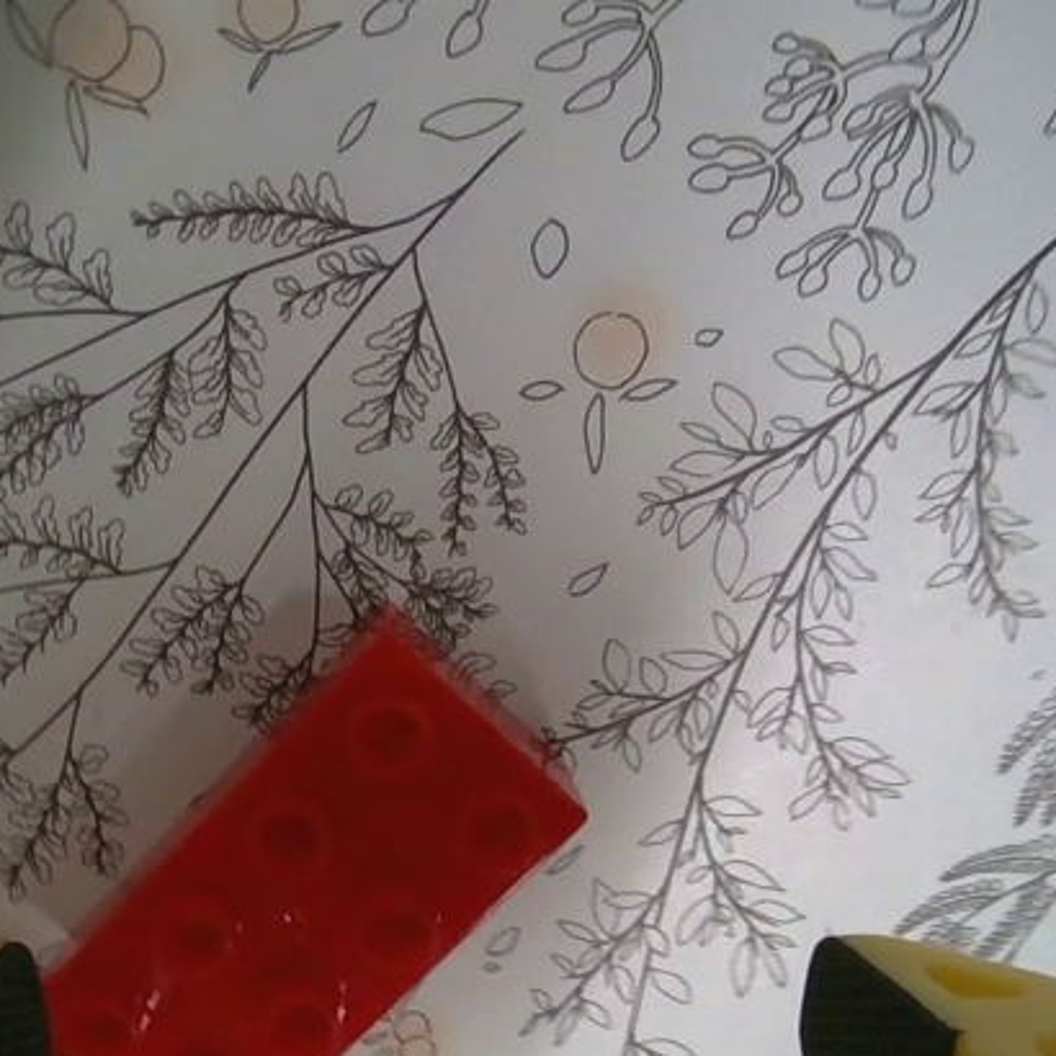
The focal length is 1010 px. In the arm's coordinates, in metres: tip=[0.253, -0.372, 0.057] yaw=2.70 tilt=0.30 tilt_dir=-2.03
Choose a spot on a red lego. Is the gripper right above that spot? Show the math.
Red lego: at (351, 848)
Where the gripper would land: (419, 899)
Gap right in the picture ≈ -0.007 m
Gap up in the picture ≈ 0.006 m
Picture right, in the arm's axes = (cos(yaw), sin(yaw)) = (cos(2.70), sin(2.70)) = (-0.904, 0.427)
Picture up, in the arm's axes = (-sin(yaw), cos(yaw)) = (-0.427, -0.904)
Move = gap right × picture right + gap up × picture up = -0.007 × (-0.904, 0.427) + 0.006 × (-0.427, -0.904) = (0.004, -0.008) m
Target = tip + move = (0.253, -0.372) + (0.004, -0.008) = (0.257, -0.380) m
Length of the move = √(0.004² + (-0.008)²) = 0.009 m
Lined up (within 0.02 m)? 0.009 < 0.02, so yes
